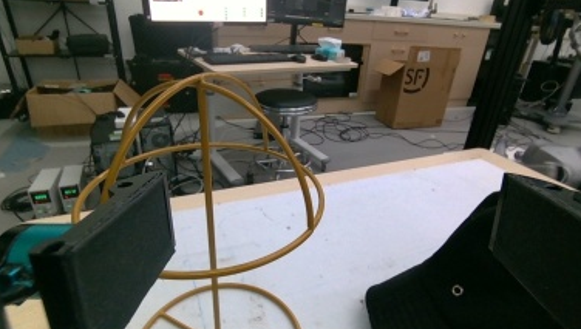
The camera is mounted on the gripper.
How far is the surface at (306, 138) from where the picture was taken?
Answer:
2.50 m
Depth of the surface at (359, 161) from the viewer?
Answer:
2.19 m
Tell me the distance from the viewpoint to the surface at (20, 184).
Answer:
1.77 m
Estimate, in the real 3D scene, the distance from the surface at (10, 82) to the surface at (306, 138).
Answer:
2.30 m
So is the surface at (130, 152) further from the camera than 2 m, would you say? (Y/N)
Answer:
N
